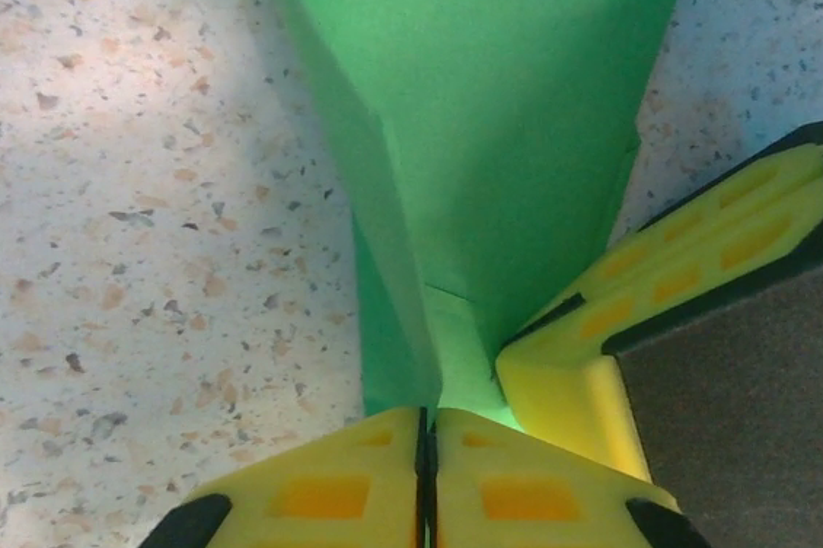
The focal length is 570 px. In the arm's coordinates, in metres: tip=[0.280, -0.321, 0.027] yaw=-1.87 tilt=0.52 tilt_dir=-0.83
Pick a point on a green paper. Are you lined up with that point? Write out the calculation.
Green paper: at (475, 21)
Spot straight below the gripper: (409, 412)
Error right in the image: about 0.012 m
Error up in the image: about 0.072 m
Image right, in the arm's axes = (cos(yaw), sin(yaw)) = (cos(-1.87), sin(-1.87)) = (-0.295, -0.956)
Image up, in the arm's axes = (-sin(yaw), cos(yaw)) = (0.956, -0.295)
Move = error right * image right + error up * image up = 0.012 * (-0.295, -0.956) + 0.072 * (0.956, -0.295) = (0.065, -0.033) m
Goal = tip + move = (0.280, -0.321) + (0.065, -0.033) = (0.345, -0.354) m
Distance to move = sqrt(0.065^2 + (-0.033)^2) = 0.073 m
Lined up (within 0.02 m)? 0.073 >= 0.02, so no
